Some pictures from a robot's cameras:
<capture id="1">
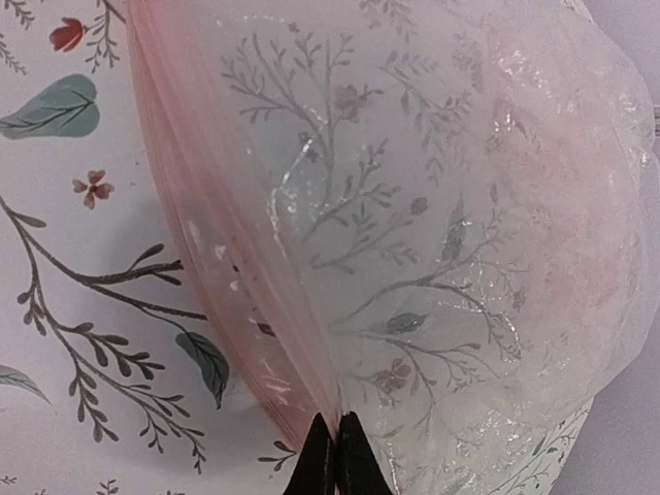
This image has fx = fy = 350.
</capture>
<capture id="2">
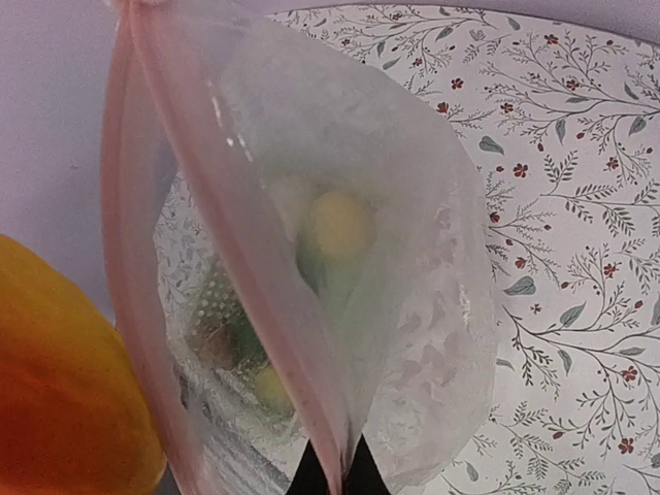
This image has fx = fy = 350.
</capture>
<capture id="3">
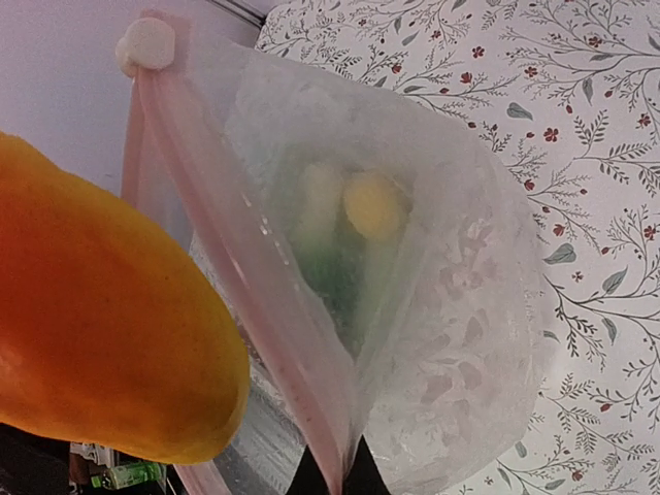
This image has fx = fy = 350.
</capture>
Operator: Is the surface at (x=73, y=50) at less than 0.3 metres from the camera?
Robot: no
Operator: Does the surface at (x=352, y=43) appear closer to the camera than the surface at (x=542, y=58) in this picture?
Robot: no
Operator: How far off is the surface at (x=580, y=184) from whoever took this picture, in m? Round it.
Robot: 0.28 metres
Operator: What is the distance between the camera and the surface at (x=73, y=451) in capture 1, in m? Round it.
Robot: 0.08 metres
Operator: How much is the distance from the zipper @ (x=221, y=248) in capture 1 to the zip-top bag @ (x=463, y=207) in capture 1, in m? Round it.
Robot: 0.10 metres
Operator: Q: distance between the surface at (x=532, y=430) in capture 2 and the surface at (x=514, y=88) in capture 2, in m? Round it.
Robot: 0.38 metres
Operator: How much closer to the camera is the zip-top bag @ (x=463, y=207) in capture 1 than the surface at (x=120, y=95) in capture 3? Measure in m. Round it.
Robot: 0.41 metres
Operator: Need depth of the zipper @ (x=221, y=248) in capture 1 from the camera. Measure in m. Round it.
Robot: 0.10 metres
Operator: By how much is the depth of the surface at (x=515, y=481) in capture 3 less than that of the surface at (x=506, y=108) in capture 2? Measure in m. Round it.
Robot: 0.07 metres
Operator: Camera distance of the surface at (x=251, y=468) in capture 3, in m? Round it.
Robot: 0.54 metres
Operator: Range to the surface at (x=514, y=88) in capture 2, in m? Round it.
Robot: 0.35 metres
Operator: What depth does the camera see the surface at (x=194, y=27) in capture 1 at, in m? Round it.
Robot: 0.09 metres
